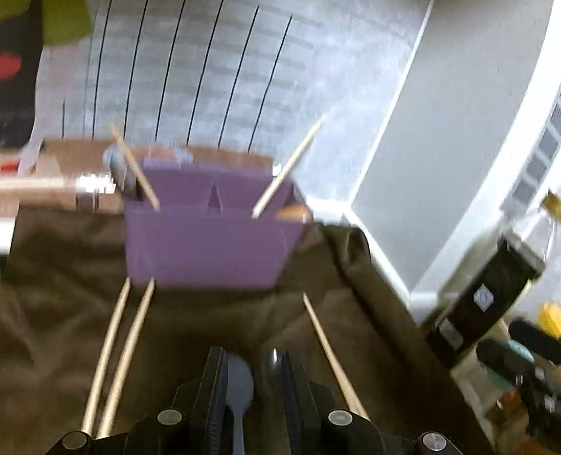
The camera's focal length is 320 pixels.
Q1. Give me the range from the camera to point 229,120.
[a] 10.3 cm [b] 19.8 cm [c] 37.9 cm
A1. [c]

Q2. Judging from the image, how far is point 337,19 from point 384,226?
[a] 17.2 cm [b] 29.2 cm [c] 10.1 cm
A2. [b]

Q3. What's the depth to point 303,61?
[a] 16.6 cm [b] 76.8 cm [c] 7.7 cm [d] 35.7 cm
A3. [d]

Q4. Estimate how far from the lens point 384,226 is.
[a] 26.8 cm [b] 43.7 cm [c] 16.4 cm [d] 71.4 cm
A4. [b]

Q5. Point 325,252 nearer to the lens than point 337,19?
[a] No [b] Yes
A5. [a]

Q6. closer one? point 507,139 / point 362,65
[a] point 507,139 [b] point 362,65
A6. [a]

